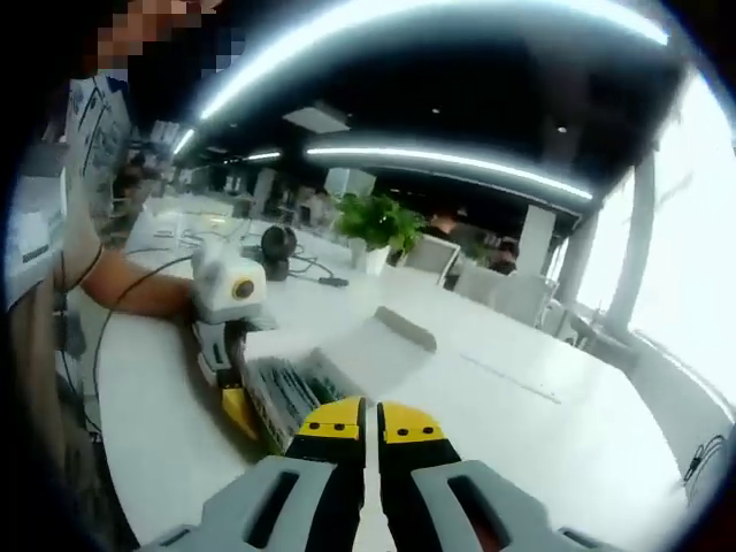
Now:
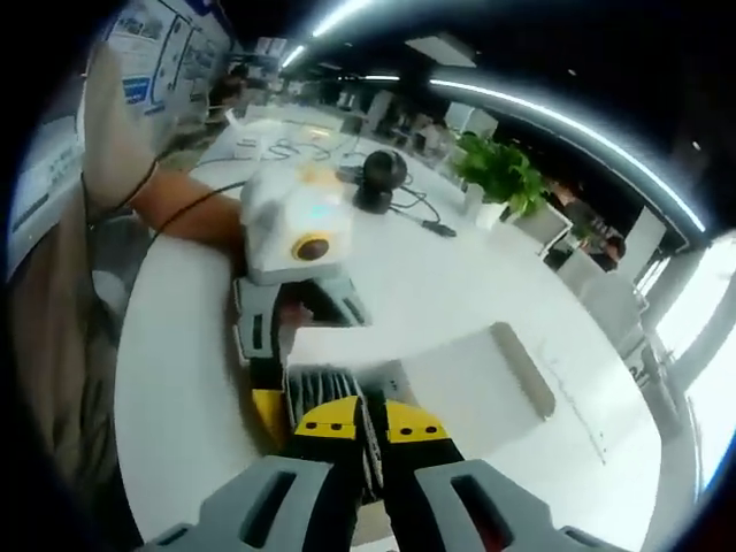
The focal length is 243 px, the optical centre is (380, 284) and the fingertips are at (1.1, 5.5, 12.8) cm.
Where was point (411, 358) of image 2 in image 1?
[328, 344]
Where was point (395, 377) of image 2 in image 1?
[319, 359]
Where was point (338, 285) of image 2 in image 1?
[263, 321]
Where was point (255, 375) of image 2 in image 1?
[222, 381]
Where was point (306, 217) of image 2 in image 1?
[239, 264]
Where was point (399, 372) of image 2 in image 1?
[321, 354]
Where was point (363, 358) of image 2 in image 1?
[296, 350]
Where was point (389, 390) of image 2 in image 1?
[316, 370]
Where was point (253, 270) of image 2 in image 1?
[206, 313]
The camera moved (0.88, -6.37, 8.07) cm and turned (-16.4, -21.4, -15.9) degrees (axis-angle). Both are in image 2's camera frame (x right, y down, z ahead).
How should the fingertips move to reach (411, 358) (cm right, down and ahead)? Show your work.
Match in image 1: (328, 344)
Lens distortion: small
Without the rotation = (328, 344) rotated by (16.4, 21.4, 15.9) degrees = (415, 270)
Shift in y = 270 - 358 = -88 px
Pixels from centre = 270 - 284 = -14 px
Depth = (focal length · move down - pixels from centre · move ahead) / shift = (243 · (-6.37) - (-14) · 8.07) / (-88) = (-1547.91 - (-112.98)) / (-88) = -1434.93 / (-88) = 16.3 cm
Right of the camera ≈ 2.2 cm
Down from the camera ≈ 5.2 cm
From the fingertips = (right, down, depth) - fingertips = (2.2, 5.2, 16.3) - (1.1, 5.5, 12.8) = (1.1, -0.3, 3.5) cm
Would closing now pinch that exact spot? no
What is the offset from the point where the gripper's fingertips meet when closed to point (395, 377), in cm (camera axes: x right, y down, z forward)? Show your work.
Match in image 1: (319, 359)
Lens distortion: small
Without the rotation = (319, 359) rotated by (16.4, 21.4, 15.9) degrees = (404, 280)
Shift in y = 280 - 377 = -97 px
Pixels from centre = 280 - 284 = -4 px
Depth = (focal length · move down - pixels from centre · move ahead) / shift = (243 · (-6.37) - (-4) · 8.07) / (-97) = (-1547.91 - (-32.28)) / (-97) = -1515.63 / (-97) = 15.6 cm
Right of the camera ≈ 1.0 cm
Down from the camera ≈ 6.4 cm
From the fingertips = (right, down, depth) - fingertips = (1.0, 6.4, 15.6) - (1.1, 5.5, 12.8) = (-0.1, 0.9, 2.8) cm
Would closing now pinch that exact spot? no
